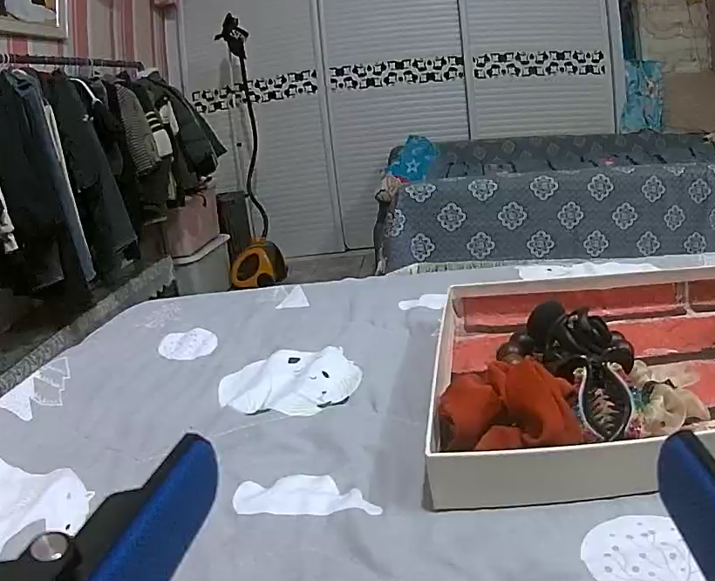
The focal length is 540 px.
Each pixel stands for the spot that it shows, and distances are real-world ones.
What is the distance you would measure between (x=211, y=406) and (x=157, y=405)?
0.05m

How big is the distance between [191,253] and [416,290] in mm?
2497

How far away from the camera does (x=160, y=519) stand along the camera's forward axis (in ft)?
0.28

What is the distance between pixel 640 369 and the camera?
285mm

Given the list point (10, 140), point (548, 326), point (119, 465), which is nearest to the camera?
point (119, 465)

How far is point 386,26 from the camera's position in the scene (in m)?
3.20

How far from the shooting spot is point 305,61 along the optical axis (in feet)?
10.90

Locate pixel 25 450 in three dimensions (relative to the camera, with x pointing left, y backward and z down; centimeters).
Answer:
(24.4, -32.3, 11.5)

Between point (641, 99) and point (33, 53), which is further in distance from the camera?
point (641, 99)

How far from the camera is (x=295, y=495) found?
0.879 feet

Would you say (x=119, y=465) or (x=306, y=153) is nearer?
(x=119, y=465)

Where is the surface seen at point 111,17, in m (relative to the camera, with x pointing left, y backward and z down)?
(1.478, -2.579, -1.536)

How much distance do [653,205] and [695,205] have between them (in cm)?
15.4

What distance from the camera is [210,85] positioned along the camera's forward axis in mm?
3424

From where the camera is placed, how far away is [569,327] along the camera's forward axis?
1.074 ft

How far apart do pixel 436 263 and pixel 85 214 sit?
4.008 feet

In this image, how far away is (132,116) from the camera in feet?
6.57

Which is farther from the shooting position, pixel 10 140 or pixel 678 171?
pixel 678 171

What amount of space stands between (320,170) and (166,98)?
1.38 meters

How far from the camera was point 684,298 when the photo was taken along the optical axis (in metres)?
0.41

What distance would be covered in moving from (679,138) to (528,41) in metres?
1.19

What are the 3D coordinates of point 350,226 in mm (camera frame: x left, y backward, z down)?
(47, -3615, -431)

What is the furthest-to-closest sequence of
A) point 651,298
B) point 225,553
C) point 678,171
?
point 678,171 > point 651,298 > point 225,553
